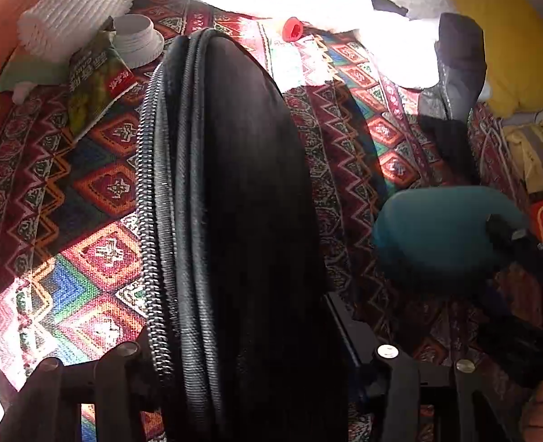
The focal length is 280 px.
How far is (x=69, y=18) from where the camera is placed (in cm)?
12.6

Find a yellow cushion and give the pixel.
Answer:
[512, 49]

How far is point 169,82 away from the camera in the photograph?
0.272 ft

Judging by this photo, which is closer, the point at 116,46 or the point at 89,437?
the point at 89,437

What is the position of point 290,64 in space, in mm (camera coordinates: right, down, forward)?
(20, -148, 234)

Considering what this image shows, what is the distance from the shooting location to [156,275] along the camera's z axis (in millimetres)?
76

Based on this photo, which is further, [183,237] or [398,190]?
[398,190]

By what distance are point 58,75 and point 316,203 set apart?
0.227m

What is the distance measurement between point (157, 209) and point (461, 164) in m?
0.318

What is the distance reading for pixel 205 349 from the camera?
0.241 ft

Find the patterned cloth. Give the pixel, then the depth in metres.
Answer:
(96,189), 0.141 metres

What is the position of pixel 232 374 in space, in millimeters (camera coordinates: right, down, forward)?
(-11, 48, 77)

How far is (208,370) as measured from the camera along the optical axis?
2.84 inches

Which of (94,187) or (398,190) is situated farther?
(398,190)

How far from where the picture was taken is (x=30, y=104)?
0.139 m

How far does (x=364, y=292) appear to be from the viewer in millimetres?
175

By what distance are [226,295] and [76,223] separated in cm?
11.0

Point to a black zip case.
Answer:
(245, 198)

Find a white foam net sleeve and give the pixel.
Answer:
(74, 17)

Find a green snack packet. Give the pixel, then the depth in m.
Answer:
[96,85], 0.150 m

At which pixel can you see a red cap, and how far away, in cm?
(293,29), 24.0 cm

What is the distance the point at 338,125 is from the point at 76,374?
237 millimetres

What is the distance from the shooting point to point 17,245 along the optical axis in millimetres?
111
